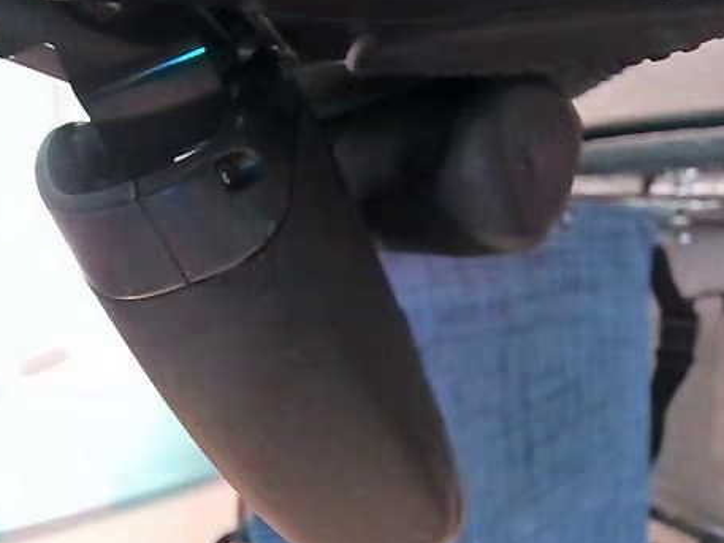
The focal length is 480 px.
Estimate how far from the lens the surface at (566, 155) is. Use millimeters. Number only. 70
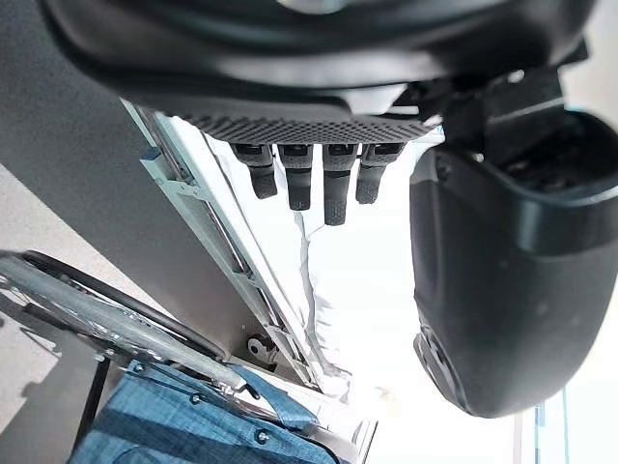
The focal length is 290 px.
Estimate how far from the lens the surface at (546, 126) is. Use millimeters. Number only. 52
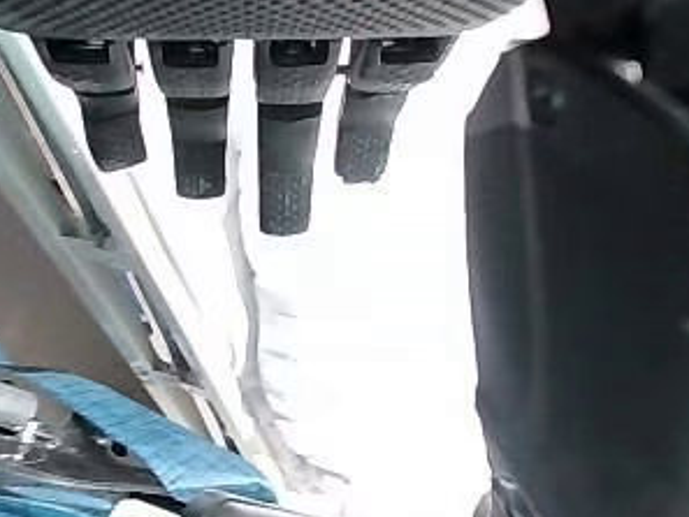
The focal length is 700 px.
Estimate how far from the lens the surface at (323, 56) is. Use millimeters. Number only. 130
